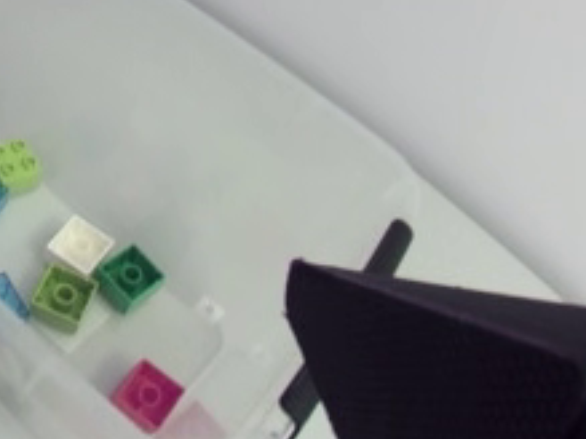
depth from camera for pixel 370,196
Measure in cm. 29.7 cm.
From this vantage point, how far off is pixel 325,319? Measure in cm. 9.8 cm.
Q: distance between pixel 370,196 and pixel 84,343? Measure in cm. 19.2 cm.
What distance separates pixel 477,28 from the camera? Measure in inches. 19.6 in.
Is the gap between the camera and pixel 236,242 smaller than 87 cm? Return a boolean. True
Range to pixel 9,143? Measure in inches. 15.0 in.
